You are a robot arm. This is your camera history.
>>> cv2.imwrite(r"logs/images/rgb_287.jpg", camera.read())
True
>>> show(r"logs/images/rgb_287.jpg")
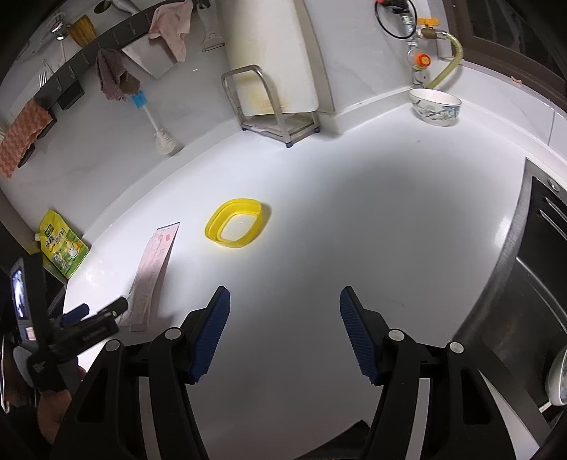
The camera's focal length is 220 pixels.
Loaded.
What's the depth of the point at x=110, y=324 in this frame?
14 centimeters.

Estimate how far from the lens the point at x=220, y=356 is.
18 centimeters.

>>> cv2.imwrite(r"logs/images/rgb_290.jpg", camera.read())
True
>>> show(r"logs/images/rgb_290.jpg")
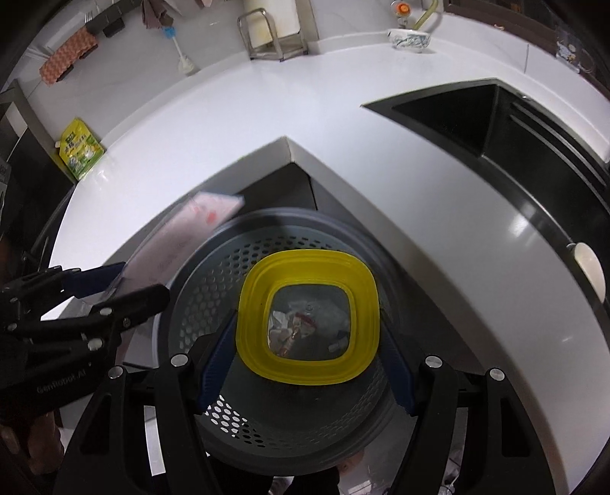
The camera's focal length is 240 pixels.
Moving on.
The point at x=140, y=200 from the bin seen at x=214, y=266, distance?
13 centimeters.

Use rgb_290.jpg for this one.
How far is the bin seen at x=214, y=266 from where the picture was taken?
27 centimeters.

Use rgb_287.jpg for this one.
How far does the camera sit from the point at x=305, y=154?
35 centimeters.

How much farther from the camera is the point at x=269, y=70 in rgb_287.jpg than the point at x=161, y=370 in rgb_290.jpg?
21 centimeters.

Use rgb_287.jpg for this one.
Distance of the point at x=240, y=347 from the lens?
18 centimeters.

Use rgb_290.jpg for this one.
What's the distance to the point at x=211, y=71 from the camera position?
49 centimeters.

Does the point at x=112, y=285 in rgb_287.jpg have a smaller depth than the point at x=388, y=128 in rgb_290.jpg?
No.

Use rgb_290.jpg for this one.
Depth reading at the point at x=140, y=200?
22 centimeters.

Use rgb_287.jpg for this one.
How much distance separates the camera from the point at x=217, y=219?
28 centimeters.

